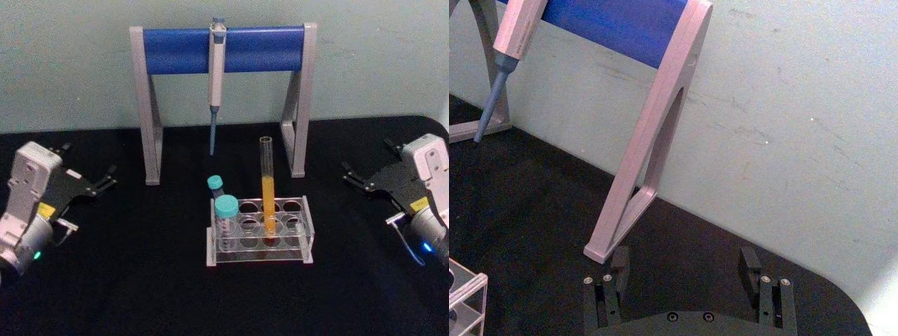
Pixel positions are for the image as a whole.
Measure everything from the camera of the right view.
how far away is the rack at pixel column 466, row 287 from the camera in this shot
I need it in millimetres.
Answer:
157 mm.
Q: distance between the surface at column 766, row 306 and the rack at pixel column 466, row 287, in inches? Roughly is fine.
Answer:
6 in.
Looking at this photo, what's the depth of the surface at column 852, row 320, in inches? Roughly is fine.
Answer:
14 in.
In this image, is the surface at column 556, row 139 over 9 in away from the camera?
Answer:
Yes.
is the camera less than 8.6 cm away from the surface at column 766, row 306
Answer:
No.
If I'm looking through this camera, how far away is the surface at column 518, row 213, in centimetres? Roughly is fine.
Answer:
32 cm.
